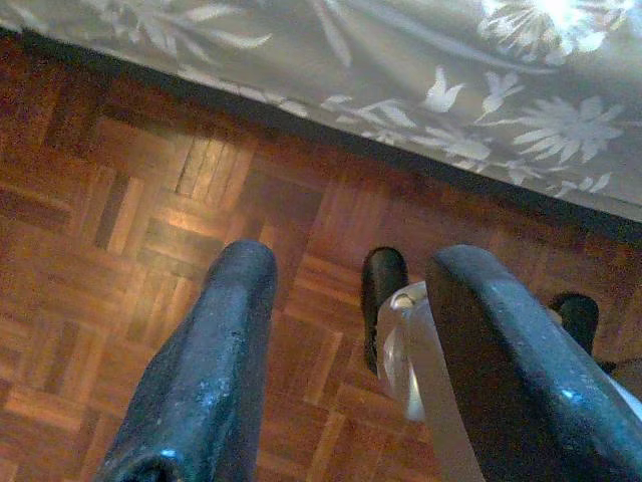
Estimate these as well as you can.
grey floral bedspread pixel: (421, 60)
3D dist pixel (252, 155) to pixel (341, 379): 406 mm.
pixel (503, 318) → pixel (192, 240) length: 664 mm.
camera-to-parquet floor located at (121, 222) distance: 691 mm.
